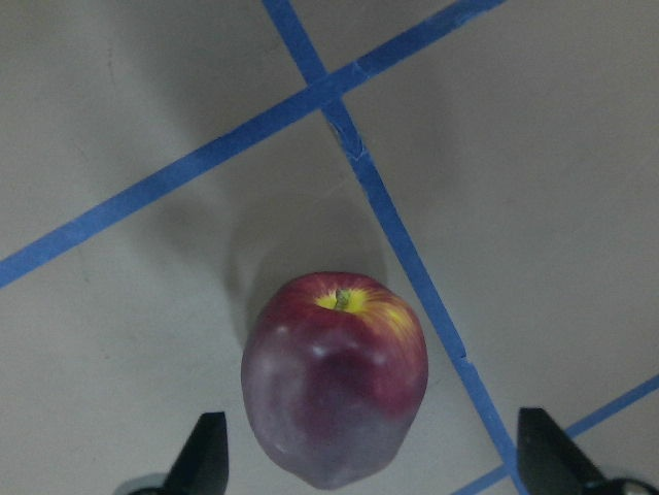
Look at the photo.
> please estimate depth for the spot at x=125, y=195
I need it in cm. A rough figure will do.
roughly 20 cm
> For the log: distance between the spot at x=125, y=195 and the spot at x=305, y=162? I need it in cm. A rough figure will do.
roughly 8 cm
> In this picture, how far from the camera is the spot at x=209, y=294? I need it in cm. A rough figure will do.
roughly 22 cm
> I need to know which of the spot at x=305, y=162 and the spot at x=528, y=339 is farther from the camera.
the spot at x=528, y=339
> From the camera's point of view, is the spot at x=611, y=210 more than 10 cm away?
yes
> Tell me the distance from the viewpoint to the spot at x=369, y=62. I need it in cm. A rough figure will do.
roughly 20 cm
